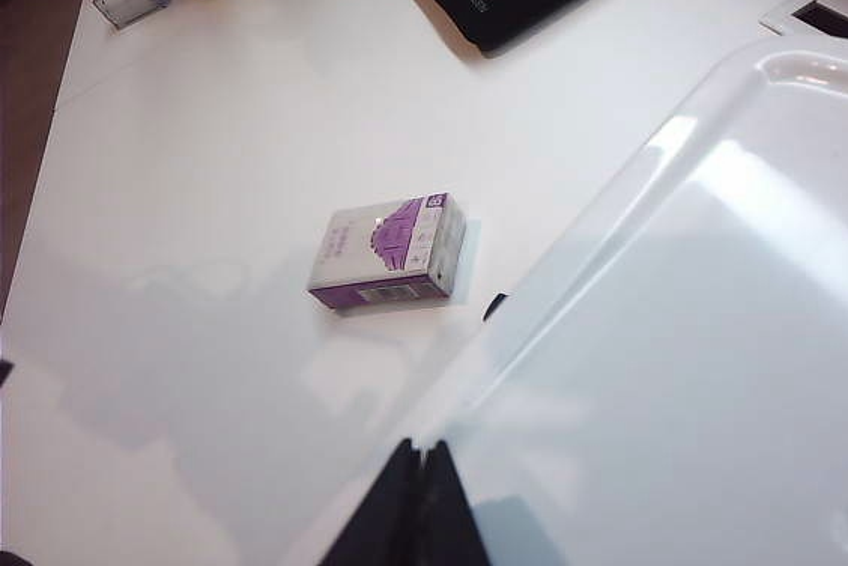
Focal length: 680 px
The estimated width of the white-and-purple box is 5 centimeters.
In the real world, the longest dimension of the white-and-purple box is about 8 centimeters.
